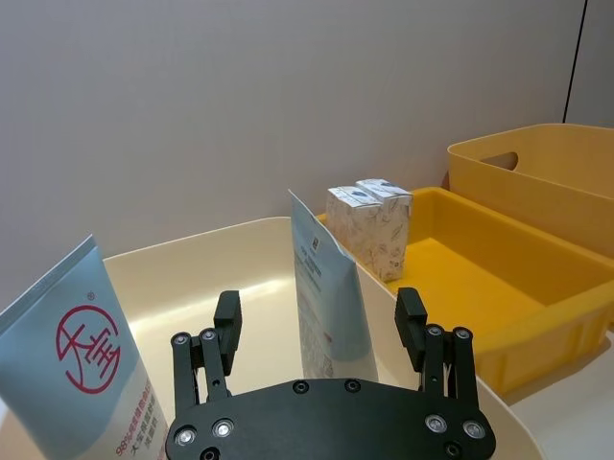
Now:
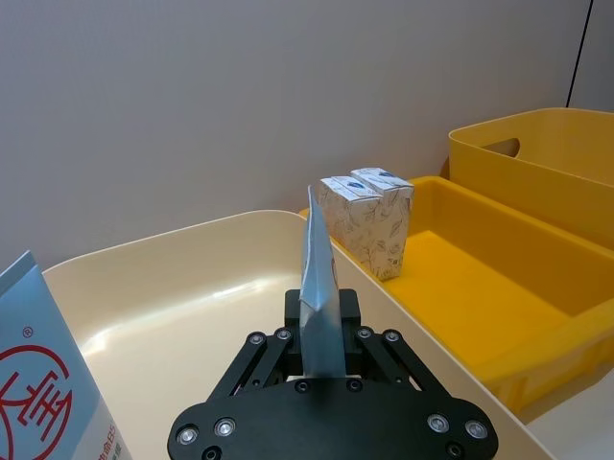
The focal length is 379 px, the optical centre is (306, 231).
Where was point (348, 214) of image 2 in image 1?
[351, 219]
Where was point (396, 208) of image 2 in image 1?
[396, 214]
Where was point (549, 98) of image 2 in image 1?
[545, 114]
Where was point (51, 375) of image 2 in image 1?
[106, 331]
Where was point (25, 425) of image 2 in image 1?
[89, 363]
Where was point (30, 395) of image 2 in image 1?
[92, 342]
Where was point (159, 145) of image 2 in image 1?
[185, 158]
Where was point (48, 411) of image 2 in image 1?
[104, 357]
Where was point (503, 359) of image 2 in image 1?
[480, 340]
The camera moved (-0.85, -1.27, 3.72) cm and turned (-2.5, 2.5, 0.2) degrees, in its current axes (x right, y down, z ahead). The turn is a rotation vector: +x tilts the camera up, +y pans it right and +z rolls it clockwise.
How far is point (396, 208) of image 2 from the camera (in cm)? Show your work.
Match in image 1: (396, 214)
Lens distortion: small
With the camera's turn undone = (396, 214) rotated by (2.5, -2.5, -0.2) degrees = (379, 197)
Parallax in x = 379 - 396 = -17 px
Pixels from centre = 379 - 306 = 73 px
Depth = (focal length * move right - pixels from centre * move ahead) / parallax = (379 * (-0.85) - 73 * 3.72) / (-17) = (-322.15 - 271.56) / (-17) = -593.71 / (-17) = 34.9 cm
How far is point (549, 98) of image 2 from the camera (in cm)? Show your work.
Match in image 1: (545, 114)
Lens distortion: small
With the camera's turn undone = (545, 114) rotated by (2.5, -2.5, -0.2) degrees = (525, 98)
Parallax in x = 525 - 549 = -24 px
Pixels from centre = 525 - 306 = 219 px
Depth = (focal length * move right - pixels from centre * move ahead) / parallax = (379 * (-0.85) - 219 * 3.72) / (-24) = (-322.15 - 814.68) / (-24) = -1136.83 / (-24) = 47.4 cm
